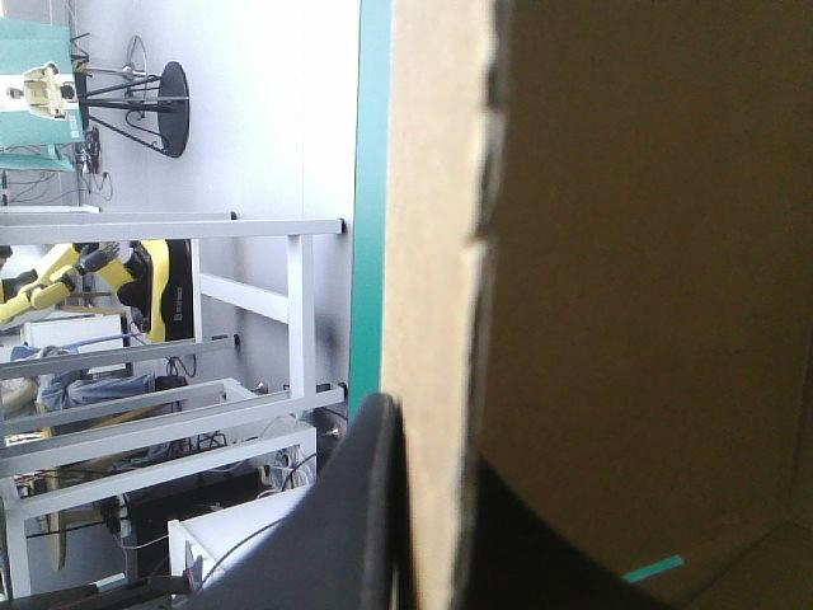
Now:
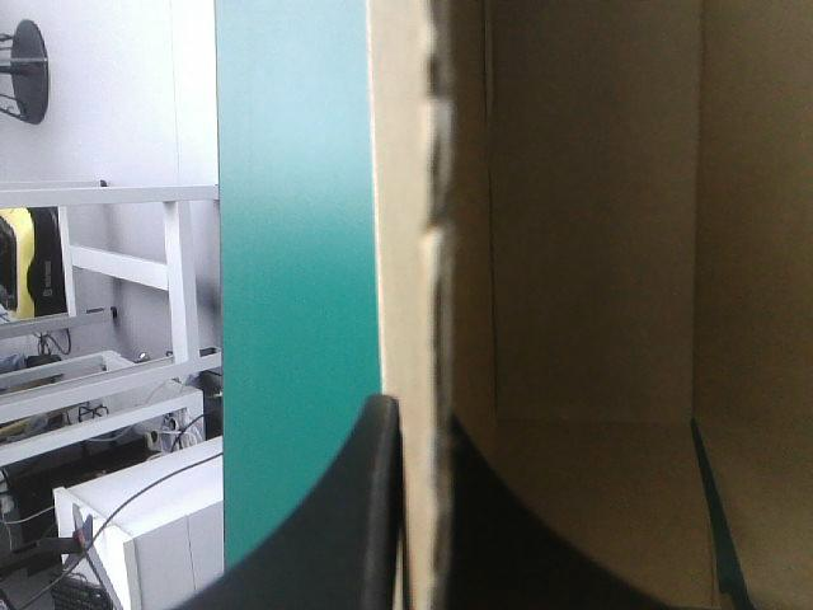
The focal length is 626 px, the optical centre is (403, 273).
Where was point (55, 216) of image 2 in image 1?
[188, 247]
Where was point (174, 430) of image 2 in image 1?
[287, 466]
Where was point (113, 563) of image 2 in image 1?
out of view
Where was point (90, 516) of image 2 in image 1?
[201, 557]
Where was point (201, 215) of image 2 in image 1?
[323, 249]
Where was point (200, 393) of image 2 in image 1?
[313, 430]
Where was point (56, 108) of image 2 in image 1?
[195, 143]
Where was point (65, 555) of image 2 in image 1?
[174, 595]
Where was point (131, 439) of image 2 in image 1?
[245, 471]
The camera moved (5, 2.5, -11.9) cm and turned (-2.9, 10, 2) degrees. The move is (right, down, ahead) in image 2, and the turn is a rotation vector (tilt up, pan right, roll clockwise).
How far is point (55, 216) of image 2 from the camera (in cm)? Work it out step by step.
Same point in image 1: (188, 247)
Lens distortion: small
Without the rotation = (188, 247) rotated by (2.9, -10, -2) degrees = (54, 222)
Shift in y = 222 − 216 = 6 px, too small to triangulate
Depth by eye ≈ 300.0 cm
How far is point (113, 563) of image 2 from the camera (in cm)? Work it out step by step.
Same point in image 1: out of view, so can't triangulate
Depth by eye ≈ 148.8 cm
